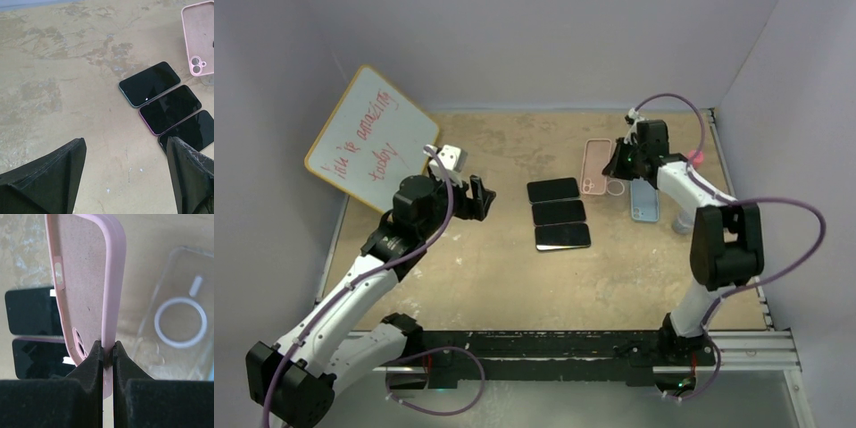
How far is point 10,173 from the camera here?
0.284 feet

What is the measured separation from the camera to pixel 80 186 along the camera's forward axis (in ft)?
1.122

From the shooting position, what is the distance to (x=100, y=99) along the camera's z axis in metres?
0.416

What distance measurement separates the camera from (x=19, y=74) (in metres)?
0.429

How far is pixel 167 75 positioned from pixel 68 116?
0.797ft

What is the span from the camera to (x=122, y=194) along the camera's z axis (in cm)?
33.8

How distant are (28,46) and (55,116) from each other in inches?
7.31

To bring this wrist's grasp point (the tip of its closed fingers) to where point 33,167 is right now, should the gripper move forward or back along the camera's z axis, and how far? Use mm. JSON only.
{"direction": "back", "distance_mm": 56}

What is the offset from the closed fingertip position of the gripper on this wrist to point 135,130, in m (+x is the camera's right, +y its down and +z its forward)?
(0.043, 0.023, 0.243)

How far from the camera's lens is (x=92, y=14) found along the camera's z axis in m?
0.521

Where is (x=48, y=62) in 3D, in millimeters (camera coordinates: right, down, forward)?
(-126, -98, 446)

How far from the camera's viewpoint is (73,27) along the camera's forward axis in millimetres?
496

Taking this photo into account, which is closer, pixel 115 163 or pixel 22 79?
pixel 115 163

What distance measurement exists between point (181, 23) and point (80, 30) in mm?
291

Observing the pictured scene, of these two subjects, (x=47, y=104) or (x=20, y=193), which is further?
(x=47, y=104)

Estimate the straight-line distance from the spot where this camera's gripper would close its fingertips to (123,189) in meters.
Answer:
0.230

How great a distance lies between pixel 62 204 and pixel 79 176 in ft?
0.105

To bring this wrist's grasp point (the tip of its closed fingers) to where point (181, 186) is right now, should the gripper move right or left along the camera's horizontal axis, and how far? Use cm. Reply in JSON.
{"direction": "right", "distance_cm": 2.8}

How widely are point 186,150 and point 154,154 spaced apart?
28.2 centimetres

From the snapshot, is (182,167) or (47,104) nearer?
(182,167)

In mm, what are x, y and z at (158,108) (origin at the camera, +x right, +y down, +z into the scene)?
(111, 3, 405)

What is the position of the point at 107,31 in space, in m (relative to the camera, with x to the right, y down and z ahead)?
(0.004, -0.195, 0.499)

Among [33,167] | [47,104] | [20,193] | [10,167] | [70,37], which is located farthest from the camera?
[70,37]

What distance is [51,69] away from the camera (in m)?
0.439

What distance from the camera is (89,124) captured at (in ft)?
1.281

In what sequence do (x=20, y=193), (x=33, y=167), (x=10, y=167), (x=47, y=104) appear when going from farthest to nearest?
(x=47, y=104) > (x=10, y=167) > (x=33, y=167) > (x=20, y=193)

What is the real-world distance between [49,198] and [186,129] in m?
0.356
